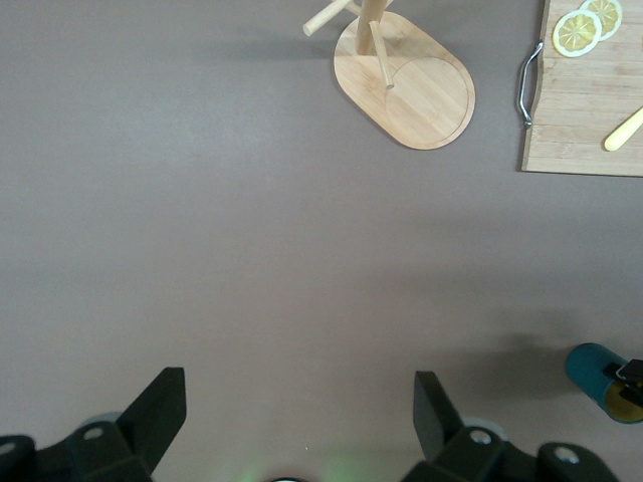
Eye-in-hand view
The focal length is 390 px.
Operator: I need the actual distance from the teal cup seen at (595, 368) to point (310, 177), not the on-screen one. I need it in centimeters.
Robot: 50.8 cm or so.
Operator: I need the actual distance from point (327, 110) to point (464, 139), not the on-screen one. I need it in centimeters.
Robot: 20.4 cm or so.
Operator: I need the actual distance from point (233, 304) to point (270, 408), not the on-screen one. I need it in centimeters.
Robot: 19.2 cm or so.
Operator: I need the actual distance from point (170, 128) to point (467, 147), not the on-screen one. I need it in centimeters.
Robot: 43.7 cm or so.
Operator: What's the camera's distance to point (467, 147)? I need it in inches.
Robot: About 22.3 in.
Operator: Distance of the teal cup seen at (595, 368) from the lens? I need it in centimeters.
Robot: About 57.2 cm from the camera.
